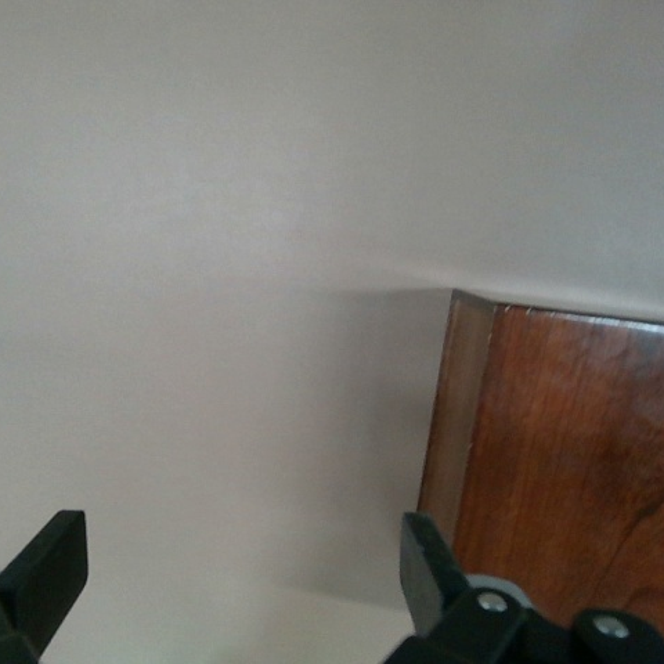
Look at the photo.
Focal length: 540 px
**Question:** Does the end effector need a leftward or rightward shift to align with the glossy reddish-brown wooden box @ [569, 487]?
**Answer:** right

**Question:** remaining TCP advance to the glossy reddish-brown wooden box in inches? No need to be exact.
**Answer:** 9

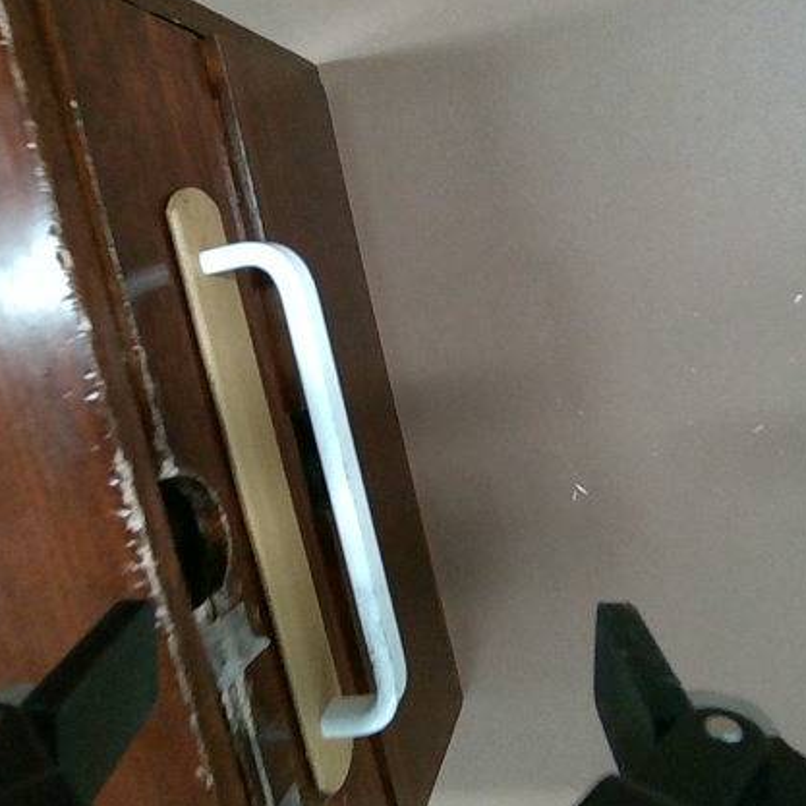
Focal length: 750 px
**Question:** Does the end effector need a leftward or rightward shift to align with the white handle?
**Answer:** left

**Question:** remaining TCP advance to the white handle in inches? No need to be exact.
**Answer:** 3

